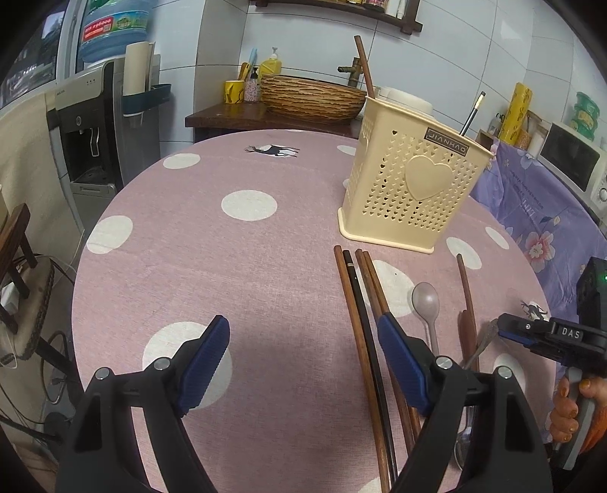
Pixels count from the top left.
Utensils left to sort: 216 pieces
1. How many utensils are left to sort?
216 pieces
2. the pale spoon at pixel x=426, y=303 vs the surface at x=418, y=218, which is further away
Looks like the surface at x=418, y=218.
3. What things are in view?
Chopsticks, spoons, cream basket, woven bowl, water dispenser, microwave, grippers
4. From the surface at x=418, y=218, how far is the surface at x=311, y=429?
Somewhere around 239 mm.
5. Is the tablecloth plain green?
No, it is pink with white spots.
6. What's the straight distance from the cream holder at pixel x=414, y=190 over to the long dark wooden utensil at pixel x=467, y=303?
Around 150 mm, point to point.
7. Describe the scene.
A round table with a pink, white-spotted cloth holds chopsticks, spoons and a cream perforated basket with a heart on it. A hand at the right holds a black gripper among the utensils. Behind the table are a water dispenser, a wooden counter with a woven bowl, and a microwave.
8. Which is the more distant of the long dark wooden utensil at pixel x=467, y=303 and the surface at x=323, y=60?
I think the surface at x=323, y=60.
